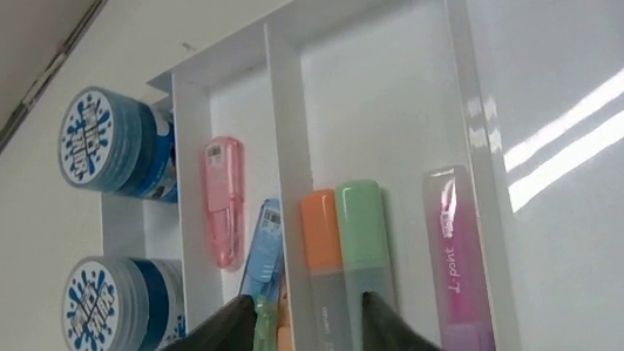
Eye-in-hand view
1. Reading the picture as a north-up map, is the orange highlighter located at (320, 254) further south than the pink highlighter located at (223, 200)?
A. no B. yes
B
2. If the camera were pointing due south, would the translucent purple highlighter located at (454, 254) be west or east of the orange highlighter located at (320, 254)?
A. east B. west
B
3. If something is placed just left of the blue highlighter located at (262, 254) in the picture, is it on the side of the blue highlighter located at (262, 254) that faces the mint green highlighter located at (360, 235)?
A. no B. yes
A
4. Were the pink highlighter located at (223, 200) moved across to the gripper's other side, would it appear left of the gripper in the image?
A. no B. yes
A
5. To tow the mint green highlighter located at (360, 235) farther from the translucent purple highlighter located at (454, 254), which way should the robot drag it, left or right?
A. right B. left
B
